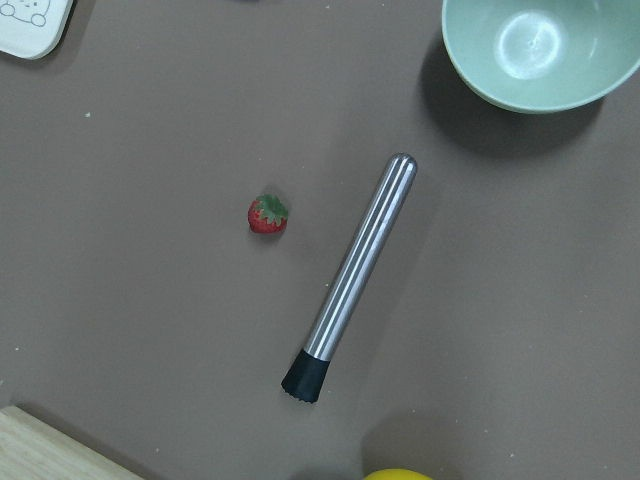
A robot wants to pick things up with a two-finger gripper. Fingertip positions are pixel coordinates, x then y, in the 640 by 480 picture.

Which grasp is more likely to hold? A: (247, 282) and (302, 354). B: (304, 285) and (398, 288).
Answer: B

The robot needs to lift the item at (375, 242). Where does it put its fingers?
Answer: [[328, 264], [381, 288]]

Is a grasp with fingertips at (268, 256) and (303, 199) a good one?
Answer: No

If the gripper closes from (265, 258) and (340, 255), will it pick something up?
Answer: No

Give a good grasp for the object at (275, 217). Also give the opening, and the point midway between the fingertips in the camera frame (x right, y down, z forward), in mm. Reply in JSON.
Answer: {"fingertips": [[264, 247], [279, 184]], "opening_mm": 54, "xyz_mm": [-41, -19, 387]}

